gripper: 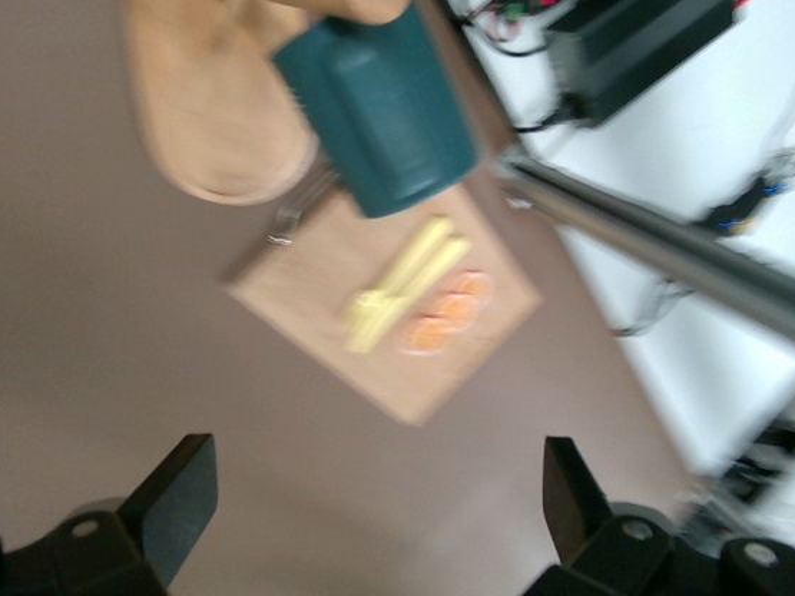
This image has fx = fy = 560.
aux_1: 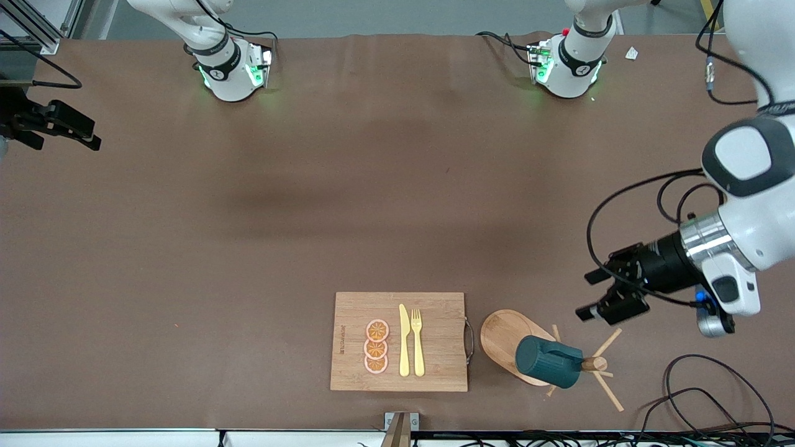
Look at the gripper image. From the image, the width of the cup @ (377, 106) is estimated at 2 inches.
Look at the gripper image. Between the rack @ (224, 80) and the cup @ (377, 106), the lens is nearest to the cup.
